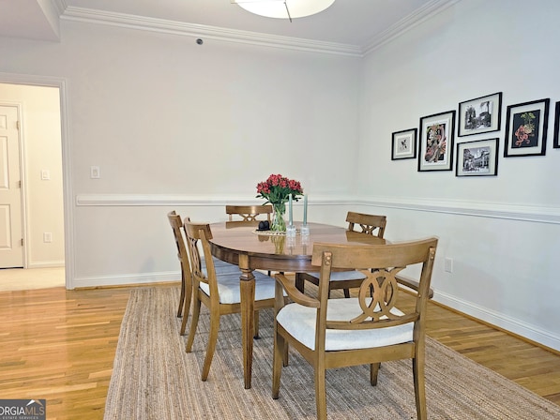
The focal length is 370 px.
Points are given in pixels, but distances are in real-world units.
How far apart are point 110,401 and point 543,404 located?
6.72ft

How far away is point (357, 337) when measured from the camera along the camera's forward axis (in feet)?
4.71

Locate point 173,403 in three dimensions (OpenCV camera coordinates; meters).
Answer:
(-0.50, 0.91, 1.75)

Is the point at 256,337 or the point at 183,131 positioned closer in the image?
the point at 256,337

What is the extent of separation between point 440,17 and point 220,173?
2.50 metres

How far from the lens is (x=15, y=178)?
4379 mm

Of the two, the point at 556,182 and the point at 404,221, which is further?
the point at 404,221

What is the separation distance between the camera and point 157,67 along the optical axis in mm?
3681

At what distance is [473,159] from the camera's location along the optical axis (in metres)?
2.91

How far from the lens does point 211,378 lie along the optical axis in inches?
78.0

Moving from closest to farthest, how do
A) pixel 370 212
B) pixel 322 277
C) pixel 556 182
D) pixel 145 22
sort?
pixel 322 277 → pixel 556 182 → pixel 145 22 → pixel 370 212

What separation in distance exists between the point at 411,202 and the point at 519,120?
1.22m

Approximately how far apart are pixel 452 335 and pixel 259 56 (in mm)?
3216

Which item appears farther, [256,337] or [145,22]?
[145,22]

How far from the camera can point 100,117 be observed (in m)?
3.55

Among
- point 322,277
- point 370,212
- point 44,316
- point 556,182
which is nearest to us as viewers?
point 322,277

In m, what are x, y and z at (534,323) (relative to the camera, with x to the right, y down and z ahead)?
(1.69, 0.76, 2.46)

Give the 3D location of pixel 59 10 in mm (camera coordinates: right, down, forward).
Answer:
(-1918, -1734, 3259)

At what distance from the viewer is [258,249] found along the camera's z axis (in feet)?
6.01

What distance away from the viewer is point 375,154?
13.7ft

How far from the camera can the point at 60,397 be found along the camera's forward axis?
1798 millimetres

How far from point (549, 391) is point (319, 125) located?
3.20 m

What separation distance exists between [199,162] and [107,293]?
153cm
